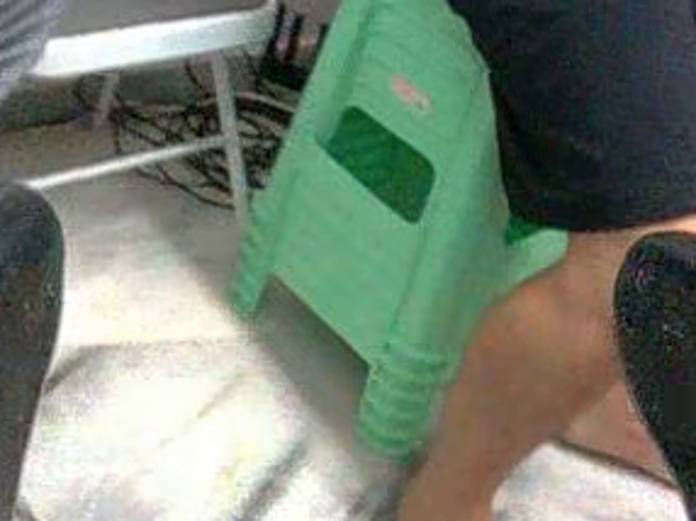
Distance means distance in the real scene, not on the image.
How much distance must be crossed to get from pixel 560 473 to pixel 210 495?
40.8 centimetres

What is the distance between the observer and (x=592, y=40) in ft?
2.55

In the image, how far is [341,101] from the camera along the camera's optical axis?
3.546 ft

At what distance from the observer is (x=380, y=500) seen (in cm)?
108.1

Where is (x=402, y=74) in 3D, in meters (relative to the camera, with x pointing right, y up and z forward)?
(0.054, 0.193, 1.022)

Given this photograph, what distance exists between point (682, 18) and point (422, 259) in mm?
353

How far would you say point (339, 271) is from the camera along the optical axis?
3.662 ft

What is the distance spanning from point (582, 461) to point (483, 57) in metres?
0.55

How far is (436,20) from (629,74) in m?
0.26

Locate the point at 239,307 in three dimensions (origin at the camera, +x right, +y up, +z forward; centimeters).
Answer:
(-14.0, -5.9, 125.6)

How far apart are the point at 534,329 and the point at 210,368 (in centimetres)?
47.7

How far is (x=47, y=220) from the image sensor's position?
0.10m

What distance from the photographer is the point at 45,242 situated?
9.3cm

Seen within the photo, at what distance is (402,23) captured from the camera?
1.01 metres

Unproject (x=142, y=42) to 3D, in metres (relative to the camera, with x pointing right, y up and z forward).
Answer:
(-0.223, 0.234, 1.041)

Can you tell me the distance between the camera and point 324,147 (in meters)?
1.11

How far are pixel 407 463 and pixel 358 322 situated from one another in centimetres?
16.8

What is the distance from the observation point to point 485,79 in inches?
36.88
